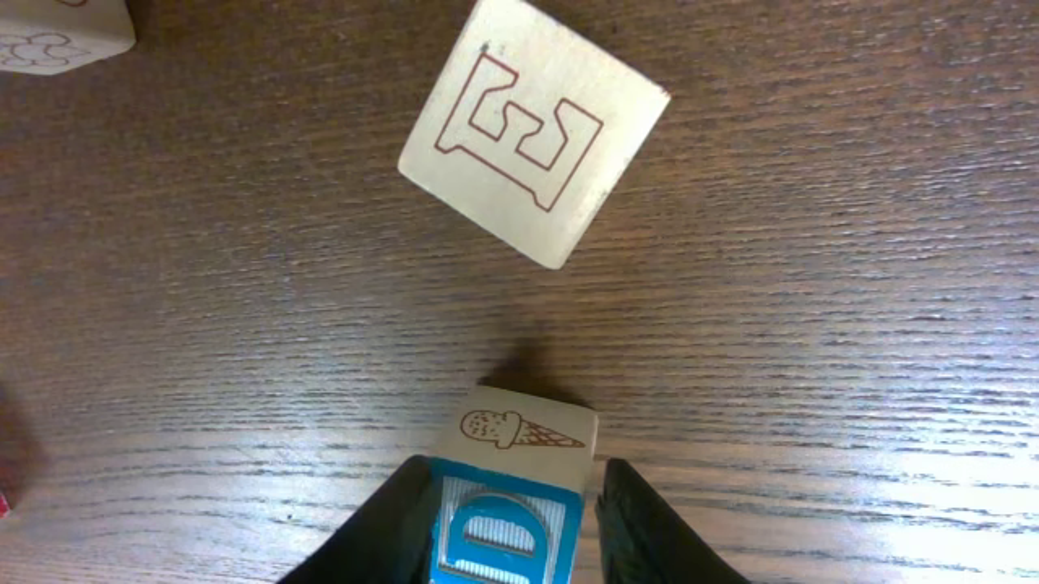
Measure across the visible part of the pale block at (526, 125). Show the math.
Real size ≈ 3.0 cm
Edge pixels: (468, 216), (582, 38)
Size in pixels = √((582 − 468)² + (216 − 38)²) = 211 px
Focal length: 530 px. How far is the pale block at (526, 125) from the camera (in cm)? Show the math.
Distance = focal length × real size / size in pixels = 530 × 3.0 / 211 = 7.5 cm
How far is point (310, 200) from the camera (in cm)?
12.1
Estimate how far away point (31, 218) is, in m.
0.142
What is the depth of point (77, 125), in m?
0.131
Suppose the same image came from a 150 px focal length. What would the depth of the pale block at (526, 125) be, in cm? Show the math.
Distance = focal length × real size / size in pixels = 150 × 3.0 / 211 = 2.1 cm
